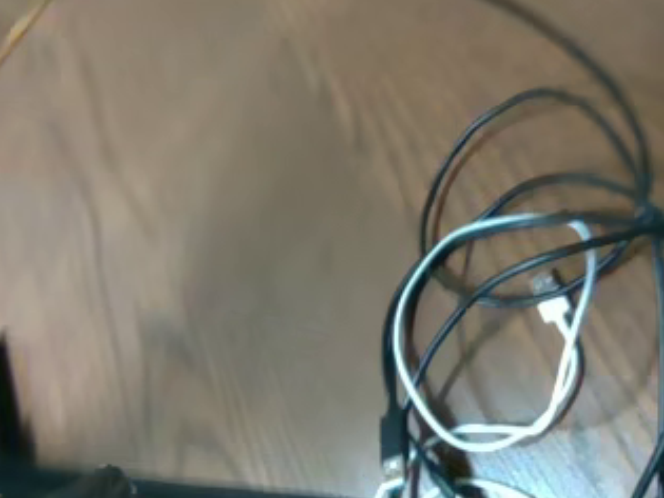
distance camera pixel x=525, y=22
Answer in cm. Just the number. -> 40.0
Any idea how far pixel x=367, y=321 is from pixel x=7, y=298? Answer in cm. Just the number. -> 43.9
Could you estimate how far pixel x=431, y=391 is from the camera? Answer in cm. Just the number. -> 36.7
